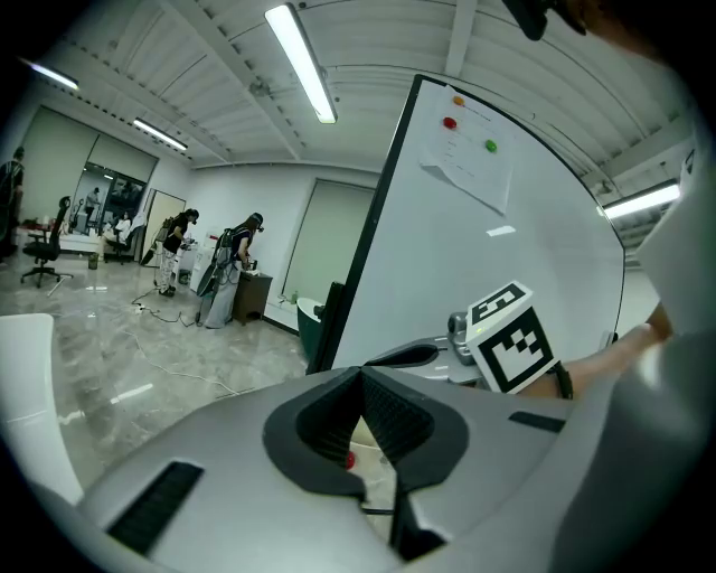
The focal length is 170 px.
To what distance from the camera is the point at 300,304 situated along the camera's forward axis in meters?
1.954

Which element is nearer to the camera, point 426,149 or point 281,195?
point 426,149

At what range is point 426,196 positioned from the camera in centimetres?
26.5

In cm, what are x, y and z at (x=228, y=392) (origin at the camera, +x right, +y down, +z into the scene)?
(-114.5, 92.5, 112.2)

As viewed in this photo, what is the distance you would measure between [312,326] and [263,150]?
335.2cm

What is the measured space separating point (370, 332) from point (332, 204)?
9.197 ft

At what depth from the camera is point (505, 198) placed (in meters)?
0.260

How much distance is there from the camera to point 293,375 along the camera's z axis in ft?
5.644

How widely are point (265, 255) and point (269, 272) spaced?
30.6cm

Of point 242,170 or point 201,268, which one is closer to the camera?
point 201,268

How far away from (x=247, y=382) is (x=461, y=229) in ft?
6.395

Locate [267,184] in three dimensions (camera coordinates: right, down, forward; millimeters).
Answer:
(-1723, -1946, 2675)

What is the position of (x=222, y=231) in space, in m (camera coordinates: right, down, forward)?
(-2.719, -1.111, 2.723)

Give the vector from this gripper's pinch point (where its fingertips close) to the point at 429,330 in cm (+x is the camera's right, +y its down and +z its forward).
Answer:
(11.3, 2.2, 16.6)

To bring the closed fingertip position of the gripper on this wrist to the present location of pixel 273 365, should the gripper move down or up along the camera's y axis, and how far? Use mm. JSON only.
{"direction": "down", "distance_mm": 856}

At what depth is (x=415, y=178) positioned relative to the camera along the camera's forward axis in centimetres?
26.4

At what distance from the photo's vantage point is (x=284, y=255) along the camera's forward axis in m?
2.687

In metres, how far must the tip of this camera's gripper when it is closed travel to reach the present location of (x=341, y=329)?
0.176

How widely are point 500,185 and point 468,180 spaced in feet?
0.278

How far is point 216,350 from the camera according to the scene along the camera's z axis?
1.493 meters

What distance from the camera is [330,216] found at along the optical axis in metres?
2.636

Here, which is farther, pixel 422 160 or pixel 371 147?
pixel 371 147

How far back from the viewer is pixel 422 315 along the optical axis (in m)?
0.276

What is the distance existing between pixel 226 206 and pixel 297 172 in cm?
164.4

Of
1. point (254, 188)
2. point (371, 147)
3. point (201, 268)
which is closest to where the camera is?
point (371, 147)

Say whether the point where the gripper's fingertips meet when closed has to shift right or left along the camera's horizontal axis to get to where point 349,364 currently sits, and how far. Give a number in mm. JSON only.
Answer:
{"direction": "left", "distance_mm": 25}

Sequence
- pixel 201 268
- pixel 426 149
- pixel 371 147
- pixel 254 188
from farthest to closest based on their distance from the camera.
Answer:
pixel 254 188 → pixel 201 268 → pixel 371 147 → pixel 426 149
